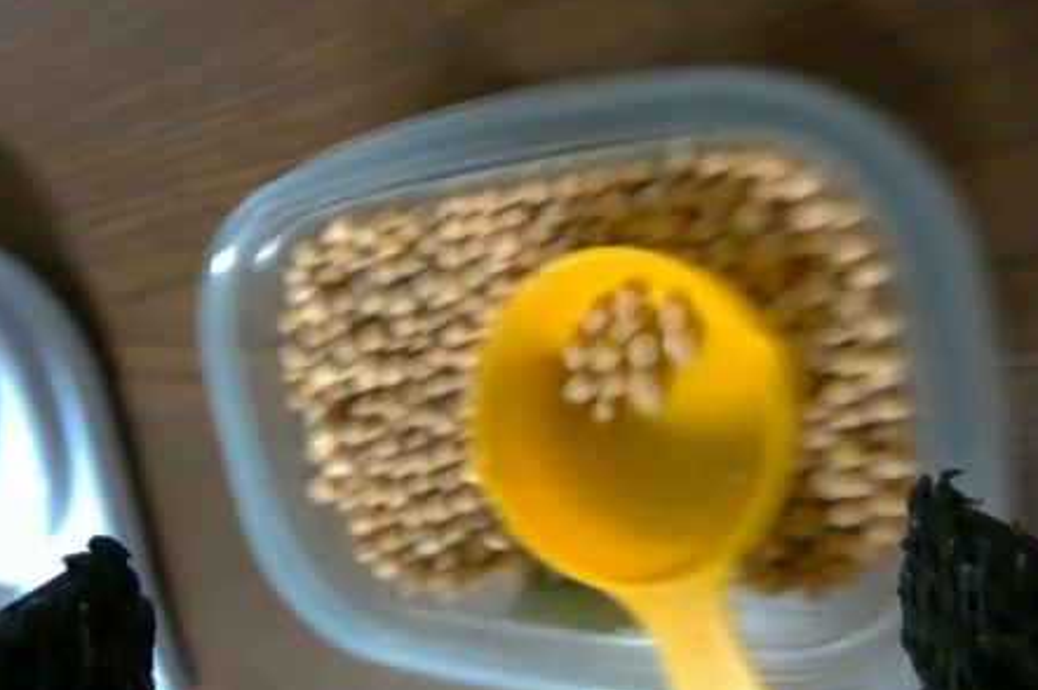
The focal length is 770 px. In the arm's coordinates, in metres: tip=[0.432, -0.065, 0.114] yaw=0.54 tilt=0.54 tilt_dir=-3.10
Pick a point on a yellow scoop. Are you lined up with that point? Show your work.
Yellow scoop: at (639, 498)
Spot straight below the gripper: (664, 424)
Offset right in the image ≈ -0.002 m
Offset up in the image ≈ -0.014 m
Image right, in the arm's axes = (cos(yaw), sin(yaw)) = (cos(0.54), sin(0.54)) = (0.858, 0.514)
Image up, in the arm's axes = (-sin(yaw), cos(yaw)) = (-0.514, 0.858)
Move = offset right · image right + offset up · image up = -0.002 · (0.858, 0.514) + (-0.014) · (-0.514, 0.858) = (0.005, -0.013) m
Target = tip + move = (0.432, -0.065) + (0.005, -0.013) = (0.437, -0.078) m
Length of the move = √(0.005² + (-0.013)²) = 0.014 m
Lined up (within 0.02 m)? 0.014 < 0.02, so yes
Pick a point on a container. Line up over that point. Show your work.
Container: at (520, 134)
Spot straight below the gripper: (664, 424)
Offset right in the image ≈ -0.025 m
Offset up in the image ≈ 0.059 m
Image right, in the arm's axes = (cos(yaw), sin(yaw)) = (cos(0.54), sin(0.54)) = (0.858, 0.514)
Image up, in the arm's axes = (-sin(yaw), cos(yaw)) = (-0.514, 0.858)
Move = offset right · image right + offset up · image up = -0.025 · (0.858, 0.514) + 0.059 · (-0.514, 0.858) = (-0.052, 0.038) m
Target = tip + move = (0.432, -0.065) + (-0.052, 0.038) = (0.380, -0.027) m
Length of the move = √((-0.052)² + 0.038²) = 0.064 m
Lined up already (within 0.02 m)? 0.064 ≥ 0.02, so no
